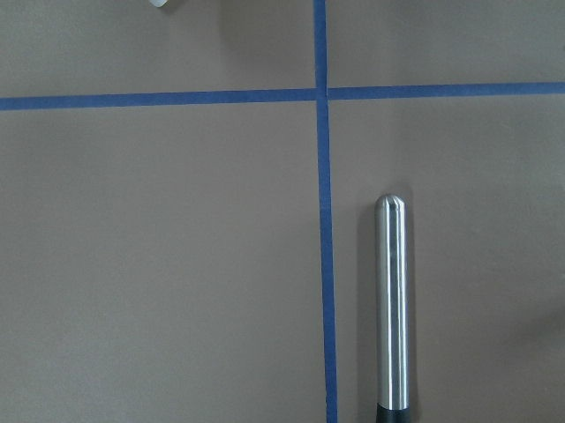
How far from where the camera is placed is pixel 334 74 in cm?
33.5

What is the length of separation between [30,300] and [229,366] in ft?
0.567

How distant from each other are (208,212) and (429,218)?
0.184m

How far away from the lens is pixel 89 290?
33.9cm

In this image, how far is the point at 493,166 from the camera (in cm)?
34.4

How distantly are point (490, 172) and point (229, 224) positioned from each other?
0.222 meters

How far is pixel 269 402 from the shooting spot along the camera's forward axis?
350 mm

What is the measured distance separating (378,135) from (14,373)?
0.362 metres

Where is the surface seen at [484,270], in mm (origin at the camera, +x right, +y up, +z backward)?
(171, -49, -350)

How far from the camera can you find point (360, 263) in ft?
1.133

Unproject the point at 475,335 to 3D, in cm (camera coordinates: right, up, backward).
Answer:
(16.6, -10.5, -35.3)

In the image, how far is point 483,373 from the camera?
355mm

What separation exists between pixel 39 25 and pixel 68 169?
116 mm

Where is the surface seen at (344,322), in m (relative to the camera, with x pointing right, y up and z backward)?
(0.052, -0.092, -0.348)

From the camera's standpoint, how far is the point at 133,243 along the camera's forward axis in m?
0.338

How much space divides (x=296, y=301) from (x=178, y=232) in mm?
114

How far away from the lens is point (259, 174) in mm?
338

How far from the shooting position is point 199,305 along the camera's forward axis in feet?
1.124
